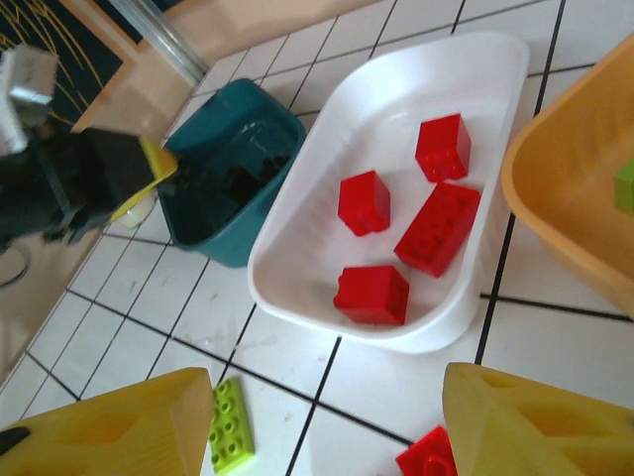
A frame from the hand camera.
| depth at the green plate located at (x=230, y=425) | 29.4cm |
| the spot at pixel (x=620, y=334) distance to camera | 20.3cm |
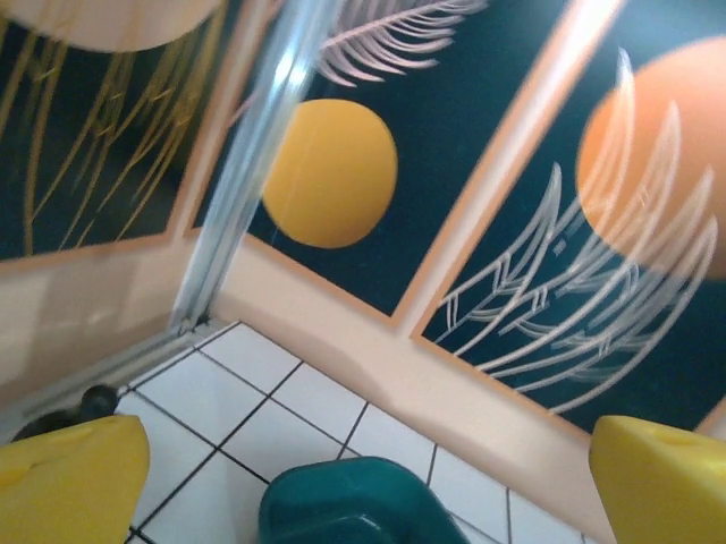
| depth at the spot at pixel (x=306, y=331) | 58.7cm |
| the teal tub located at (x=352, y=504) distance to camera | 38.9cm |
